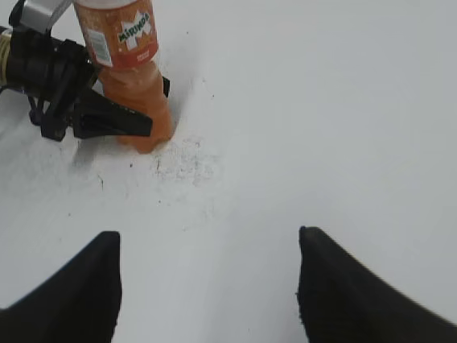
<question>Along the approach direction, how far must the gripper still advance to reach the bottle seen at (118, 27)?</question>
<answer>The forward offset of the bottle seen at (118, 27) from the gripper's fingertips along the gripper's pointing direction is 8.4in.</answer>
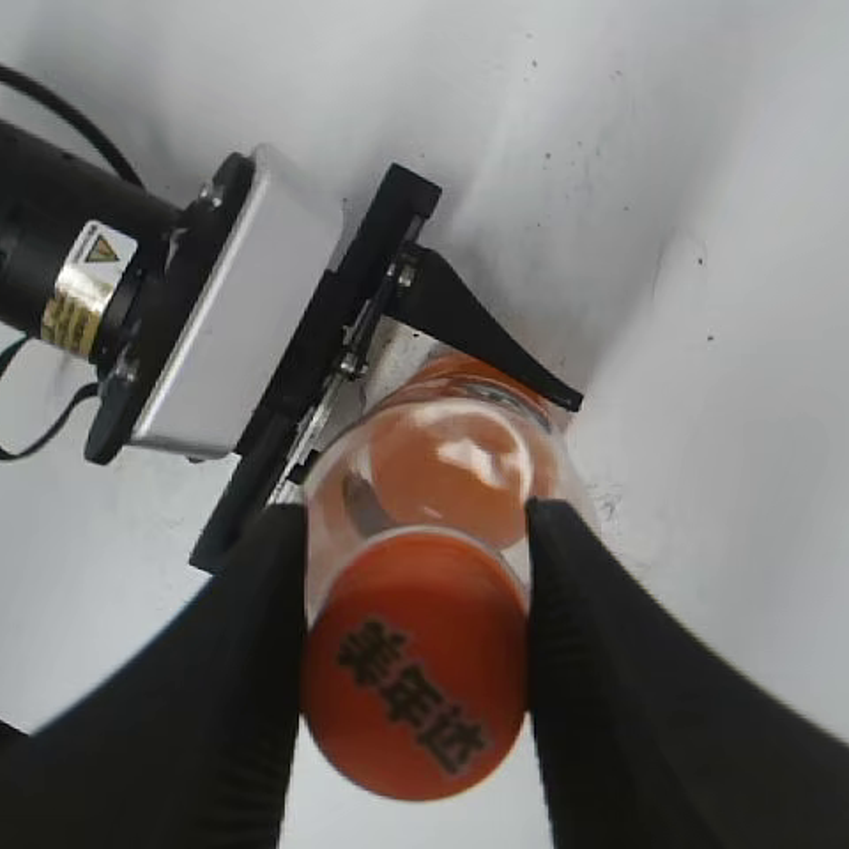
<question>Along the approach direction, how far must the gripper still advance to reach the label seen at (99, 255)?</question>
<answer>The forward offset of the label seen at (99, 255) from the gripper's fingertips along the gripper's pointing direction is 5.7in.</answer>
